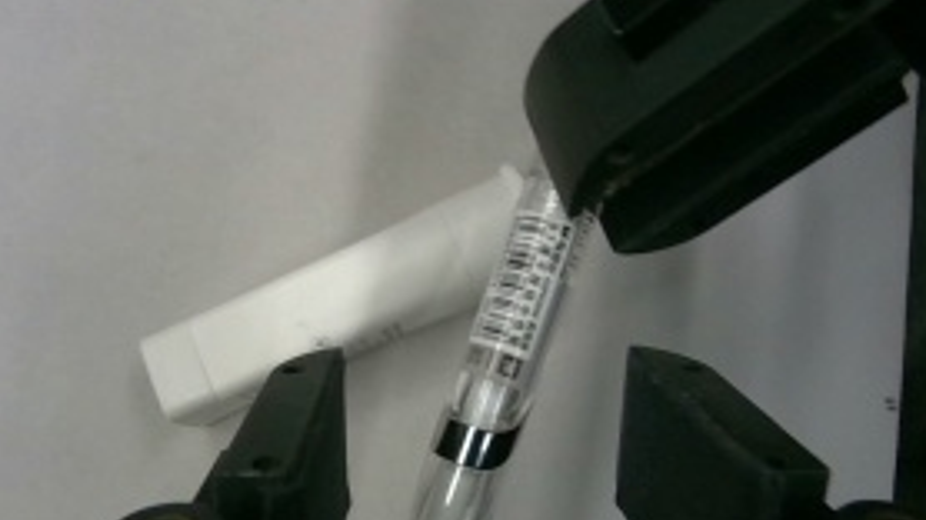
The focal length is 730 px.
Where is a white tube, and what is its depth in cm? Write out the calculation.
Position in the image: (404, 278)
Opposite edges: (324, 257), (367, 348)
Span in the image = √((367 - 324)² + (348 - 257)²) = 101 px
True span ≈ 2.1 cm
Depth = focal length × true span / span in the image = 730 × 2.1 / 101 = 15.2 cm
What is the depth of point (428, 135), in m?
0.179
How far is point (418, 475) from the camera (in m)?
0.163
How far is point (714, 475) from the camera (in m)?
0.075
